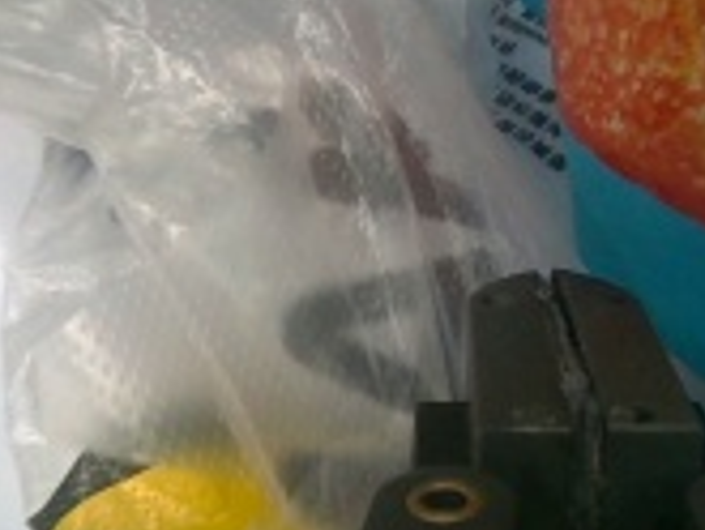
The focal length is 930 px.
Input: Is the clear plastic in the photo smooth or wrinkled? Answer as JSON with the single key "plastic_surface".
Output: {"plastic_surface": "wrinkled"}
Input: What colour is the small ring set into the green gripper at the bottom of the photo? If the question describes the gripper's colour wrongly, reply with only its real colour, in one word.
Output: Black
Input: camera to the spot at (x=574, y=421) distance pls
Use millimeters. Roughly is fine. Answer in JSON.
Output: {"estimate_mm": 78}
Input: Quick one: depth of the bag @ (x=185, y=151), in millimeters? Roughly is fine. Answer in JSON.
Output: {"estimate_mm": 137}
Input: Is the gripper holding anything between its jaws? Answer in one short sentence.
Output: No, its jaws look closed together with nothing held between them.
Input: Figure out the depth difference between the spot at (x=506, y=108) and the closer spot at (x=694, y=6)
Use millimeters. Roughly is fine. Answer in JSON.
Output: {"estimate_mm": 69}
